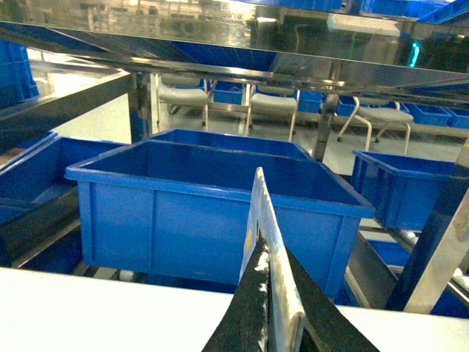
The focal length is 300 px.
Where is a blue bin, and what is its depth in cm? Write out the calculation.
Pixel: (262, 146)
Opposite edges: (160, 133), (306, 151)
Size in the image = √((306 - 160)² + (151 - 133)²) = 147 px
Actual size ≈ 47.6 cm
Distance from the camera = focal length × actual size / size in the image = 300 × 47.6 / 147 = 97.1 cm
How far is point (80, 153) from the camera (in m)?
1.270
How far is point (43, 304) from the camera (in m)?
0.371
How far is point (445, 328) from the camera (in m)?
0.395
